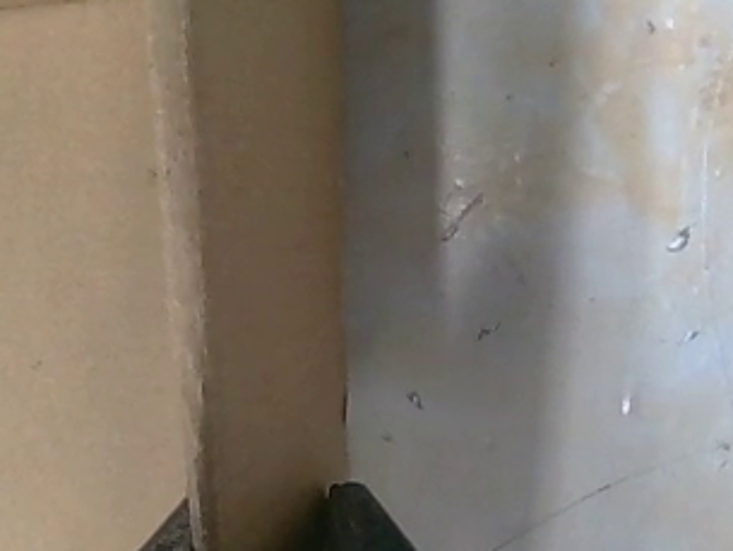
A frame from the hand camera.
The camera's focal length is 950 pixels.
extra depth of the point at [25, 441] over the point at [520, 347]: 3.7cm
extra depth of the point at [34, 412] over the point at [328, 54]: 3.9cm
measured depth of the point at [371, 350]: 16.6cm
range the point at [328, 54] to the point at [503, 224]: 4.0cm
